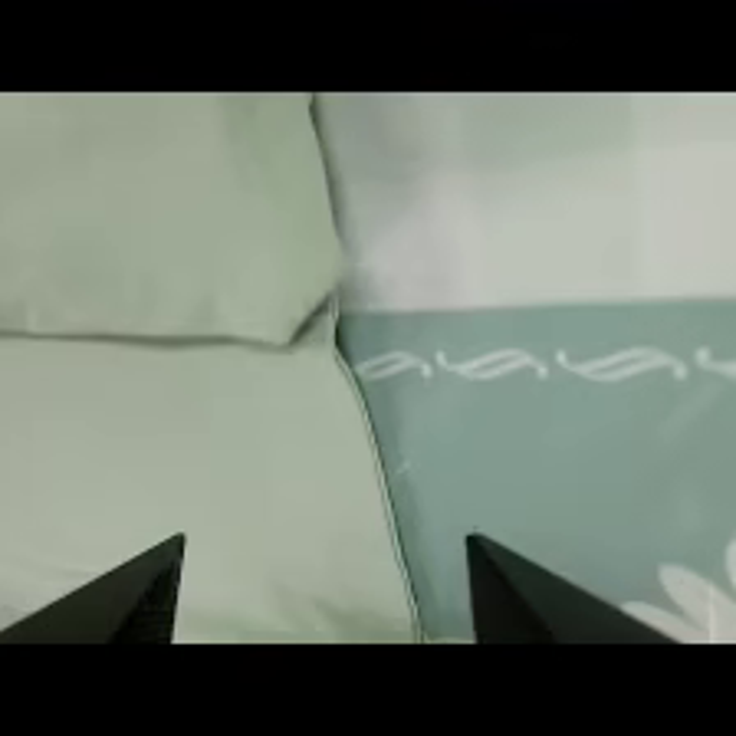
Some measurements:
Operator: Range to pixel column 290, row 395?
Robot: 285 millimetres.
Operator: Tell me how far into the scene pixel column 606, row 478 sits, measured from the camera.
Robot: 240 millimetres.
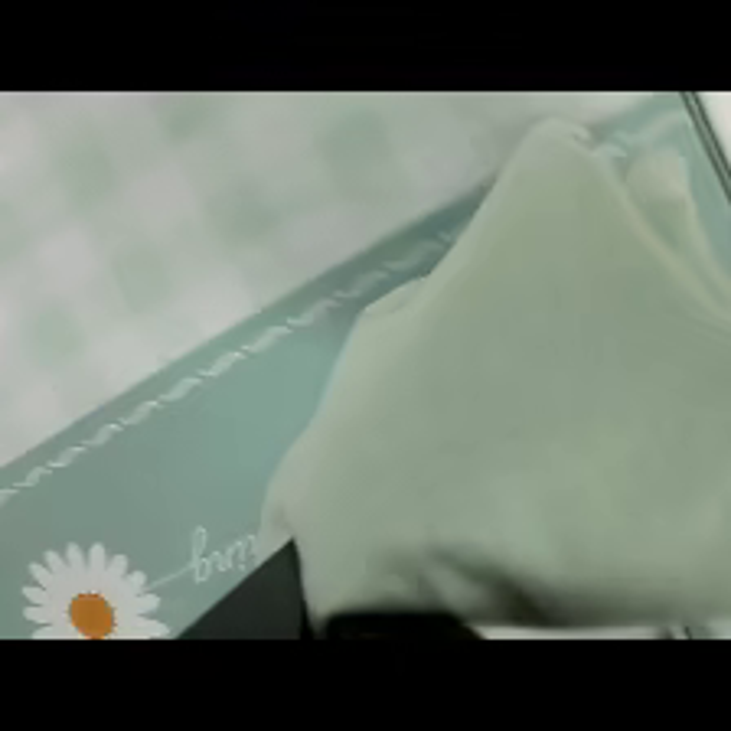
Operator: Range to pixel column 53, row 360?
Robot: 549 millimetres.
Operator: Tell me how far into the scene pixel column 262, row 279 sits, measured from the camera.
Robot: 498 millimetres.
